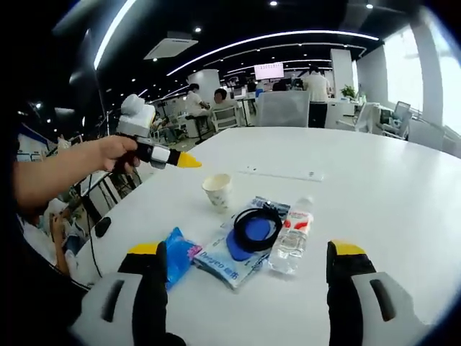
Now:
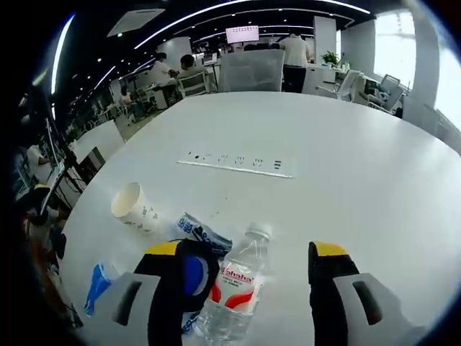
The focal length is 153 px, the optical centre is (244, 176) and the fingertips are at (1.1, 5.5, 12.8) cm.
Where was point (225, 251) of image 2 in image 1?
[287, 211]
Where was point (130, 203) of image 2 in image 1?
[223, 183]
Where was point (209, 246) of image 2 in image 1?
[275, 211]
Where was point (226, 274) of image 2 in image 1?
[292, 214]
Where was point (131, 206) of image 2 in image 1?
[224, 185]
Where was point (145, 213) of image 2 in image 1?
[230, 193]
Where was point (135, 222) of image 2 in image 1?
[221, 198]
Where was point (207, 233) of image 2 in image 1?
[274, 204]
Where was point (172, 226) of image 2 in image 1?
[246, 204]
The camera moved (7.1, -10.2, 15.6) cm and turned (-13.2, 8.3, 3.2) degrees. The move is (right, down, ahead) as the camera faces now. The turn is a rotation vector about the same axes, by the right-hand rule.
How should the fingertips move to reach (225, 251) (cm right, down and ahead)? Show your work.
Match in image 1: (287, 211)
Lens distortion: too large to triangulate
Depth ≈ 18.8 cm
Right of the camera ≈ -2.5 cm
Down from the camera ≈ 10.2 cm
Offset = (right, down, depth) - fingertips = (-2.5, 10.2, 18.8) - (1.1, 5.5, 12.8) = (-3.6, 4.7, 6.0) cm
Would closing now pinch that exact spot? no
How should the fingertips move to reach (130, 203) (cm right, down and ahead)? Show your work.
Match in image 1: (223, 183)
Lens distortion: too large to triangulate
Depth ≈ 20.7 cm
Right of the camera ≈ -19.6 cm
Down from the camera ≈ 4.7 cm
Offset = (right, down, depth) - fingertips = (-19.6, 4.7, 20.7) - (1.1, 5.5, 12.8) = (-20.7, -0.8, 7.9) cm
Would closing now pinch that exact spot? no
